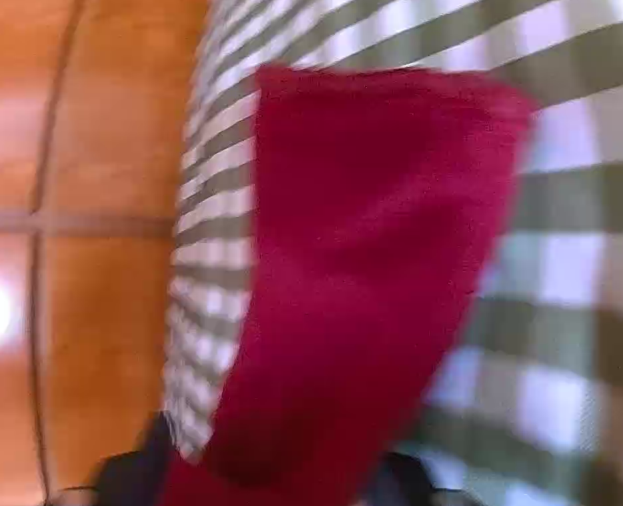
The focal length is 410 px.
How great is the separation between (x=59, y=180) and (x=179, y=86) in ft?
0.64

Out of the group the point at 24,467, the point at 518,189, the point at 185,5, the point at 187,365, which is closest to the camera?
the point at 518,189

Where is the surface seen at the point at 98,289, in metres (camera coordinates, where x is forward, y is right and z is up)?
(0.445, -0.255, -0.037)

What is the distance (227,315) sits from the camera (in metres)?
0.22

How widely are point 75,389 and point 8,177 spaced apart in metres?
0.27

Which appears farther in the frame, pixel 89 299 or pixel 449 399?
pixel 89 299

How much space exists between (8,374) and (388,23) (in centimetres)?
50.1

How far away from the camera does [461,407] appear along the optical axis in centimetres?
9.1

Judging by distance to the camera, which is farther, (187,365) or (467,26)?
(187,365)

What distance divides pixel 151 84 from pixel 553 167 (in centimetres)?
50.6

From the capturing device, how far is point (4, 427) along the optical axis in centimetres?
36.1

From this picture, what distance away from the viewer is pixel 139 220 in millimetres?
474

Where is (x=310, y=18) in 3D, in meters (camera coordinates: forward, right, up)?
(0.179, 0.003, 0.116)

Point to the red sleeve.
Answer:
(367,275)

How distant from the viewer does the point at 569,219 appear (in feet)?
0.24

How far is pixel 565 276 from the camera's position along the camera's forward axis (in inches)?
2.84

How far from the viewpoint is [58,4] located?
0.37 metres

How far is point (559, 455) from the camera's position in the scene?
6.5 cm
